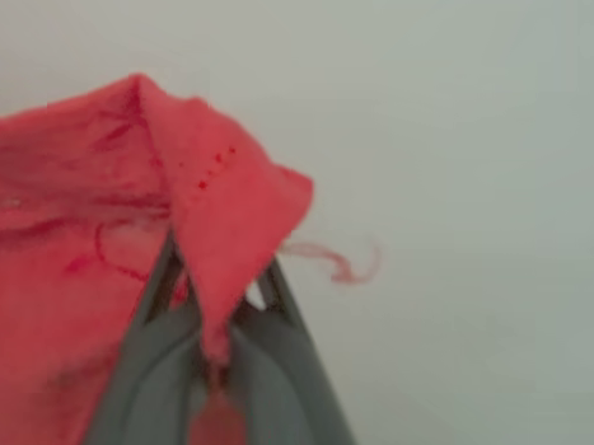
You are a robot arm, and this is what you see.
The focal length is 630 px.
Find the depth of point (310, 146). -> 242 millimeters
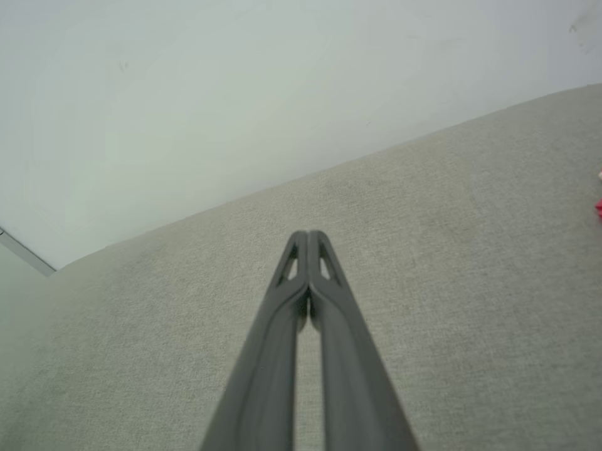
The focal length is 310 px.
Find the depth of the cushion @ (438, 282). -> 230 millimeters
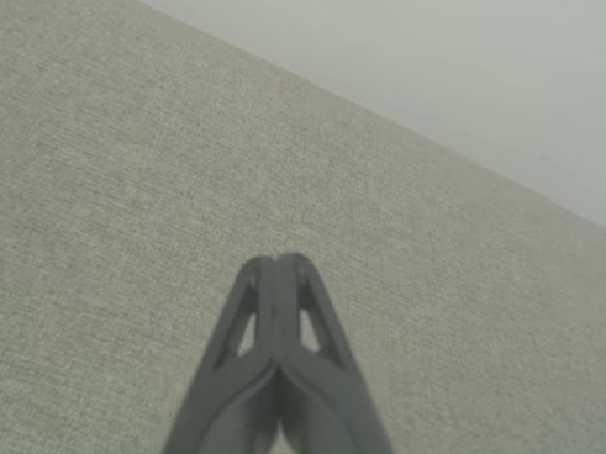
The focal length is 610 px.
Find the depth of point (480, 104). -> 629 millimeters
